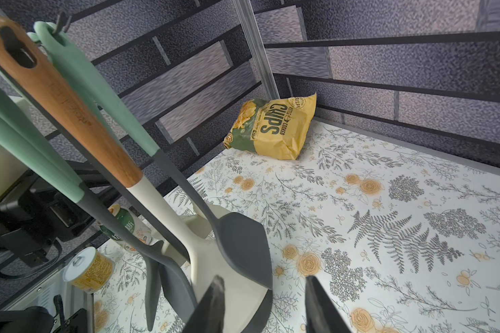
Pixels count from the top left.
Work out how much the end effector should move sideways and vertically to point at the wooden handle near x=2, y=38. Reply in plain English.

You'd go 0.148 m left and 0.088 m up.

Report the distance the mint-green handle near x=81, y=73 lies ahead of the fingertips along the gripper's heading. Reply in plain English.

The mint-green handle near x=81, y=73 is 0.110 m ahead.

Tell me how to nudge the arm so it's aiming right at the mint-green handle near x=81, y=73. Reply in plain English.

Jog 0.133 m left and 0.066 m up.

How far forward of the tool tip is the wooden handle near x=2, y=38, along the tool axis? Reply in plain English.

Roughly 0.079 m ahead of the tips.

